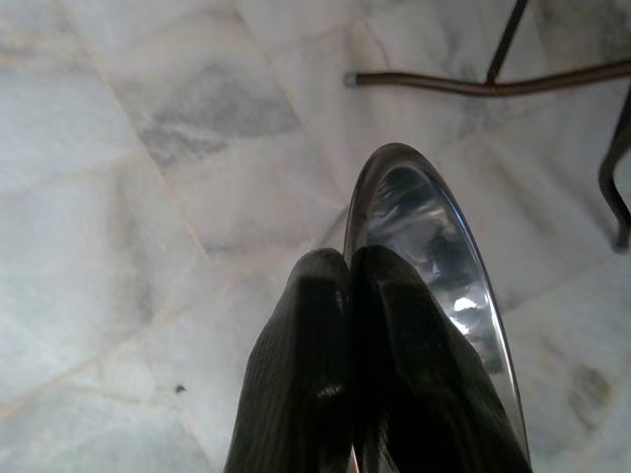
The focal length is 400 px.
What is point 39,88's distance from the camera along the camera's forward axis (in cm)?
61.8

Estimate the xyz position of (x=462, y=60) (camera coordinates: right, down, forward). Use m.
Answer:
(0.292, -0.363, 0.813)

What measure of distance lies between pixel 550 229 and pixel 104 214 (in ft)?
2.74

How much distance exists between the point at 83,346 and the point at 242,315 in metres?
0.23

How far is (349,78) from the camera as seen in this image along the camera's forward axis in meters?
0.76

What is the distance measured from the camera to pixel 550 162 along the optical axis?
2.709 feet

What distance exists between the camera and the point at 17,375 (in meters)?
0.57

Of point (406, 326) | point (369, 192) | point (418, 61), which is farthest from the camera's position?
point (418, 61)

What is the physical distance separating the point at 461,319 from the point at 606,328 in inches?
32.62

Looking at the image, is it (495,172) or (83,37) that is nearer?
(83,37)

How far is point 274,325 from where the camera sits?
0.229ft

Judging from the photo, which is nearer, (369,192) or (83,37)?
(369,192)

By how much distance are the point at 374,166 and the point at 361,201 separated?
2.5 centimetres

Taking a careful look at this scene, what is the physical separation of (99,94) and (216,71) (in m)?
0.19

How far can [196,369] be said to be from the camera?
24.16 inches

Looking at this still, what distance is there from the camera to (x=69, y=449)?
0.57 meters

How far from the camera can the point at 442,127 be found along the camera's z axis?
2.609 feet

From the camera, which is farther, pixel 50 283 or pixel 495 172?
pixel 495 172

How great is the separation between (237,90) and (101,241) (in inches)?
13.04

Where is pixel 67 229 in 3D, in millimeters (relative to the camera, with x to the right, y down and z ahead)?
(-381, -14, 602)

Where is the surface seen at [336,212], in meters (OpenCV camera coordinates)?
(0.029, -0.044, 0.691)

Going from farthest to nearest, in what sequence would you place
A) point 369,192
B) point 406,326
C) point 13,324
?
point 13,324 → point 369,192 → point 406,326

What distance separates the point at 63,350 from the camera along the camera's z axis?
0.58 meters
